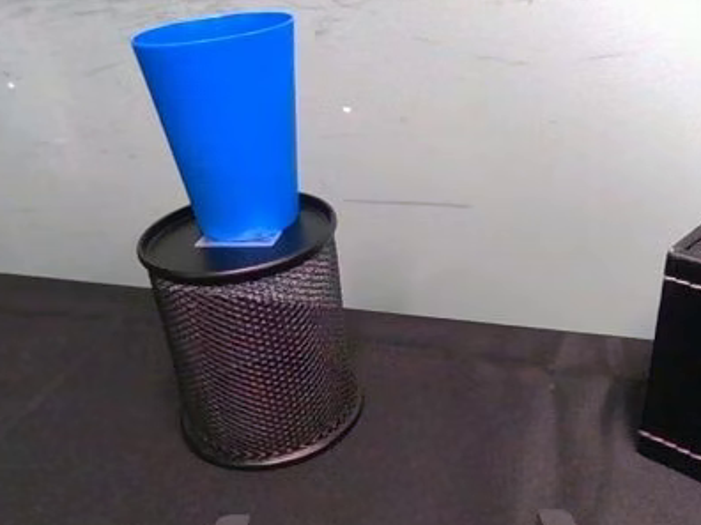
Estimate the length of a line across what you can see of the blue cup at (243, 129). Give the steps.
Physical size ~ 5.1 cm
Edges: (166, 135), (296, 126)
Apparent size = sqrt((296 - 166)**2 + (135 - 126)**2) = 130 px
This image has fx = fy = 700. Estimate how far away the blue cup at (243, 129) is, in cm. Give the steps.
Depth = focal length * physical size / apparent size = 700 * 5.1 / 130 = 27.5 cm
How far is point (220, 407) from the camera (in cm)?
29.6
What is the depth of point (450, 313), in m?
0.71
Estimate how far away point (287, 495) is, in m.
0.29
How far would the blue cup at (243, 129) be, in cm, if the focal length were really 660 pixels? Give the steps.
Depth = focal length * physical size / apparent size = 660 * 5.1 / 130 = 25.9 cm
